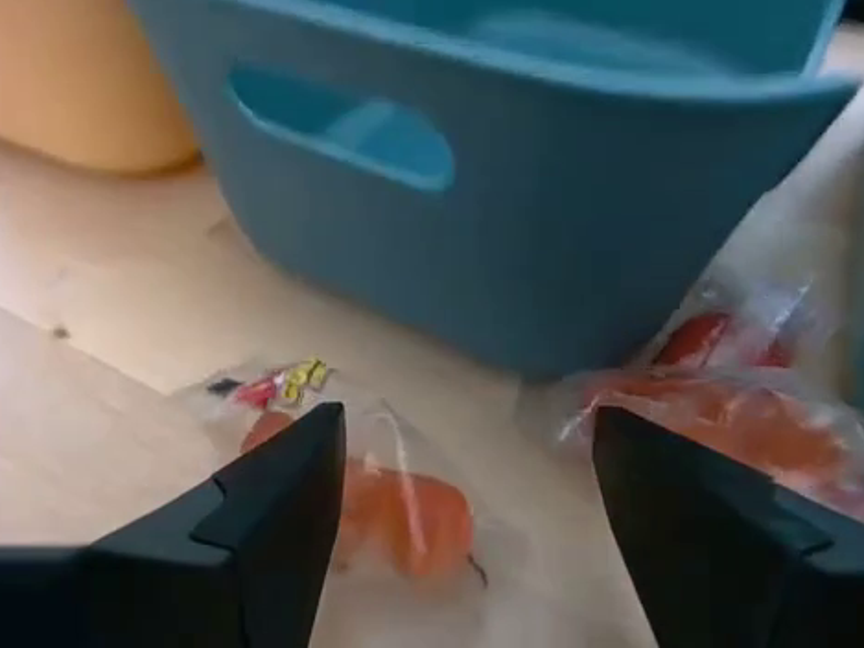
Is the gap between the fingertips and the light teal bin near (498, 151) smaller than 22 mm?
=> no
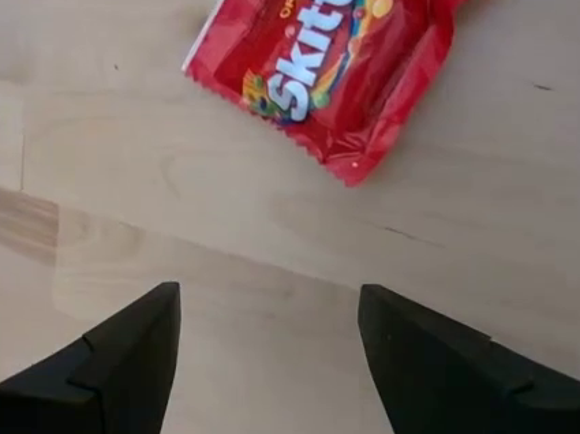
Is the gap between the fingertips and the shiny red candy packet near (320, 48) smaller than 100 mm?
=> yes
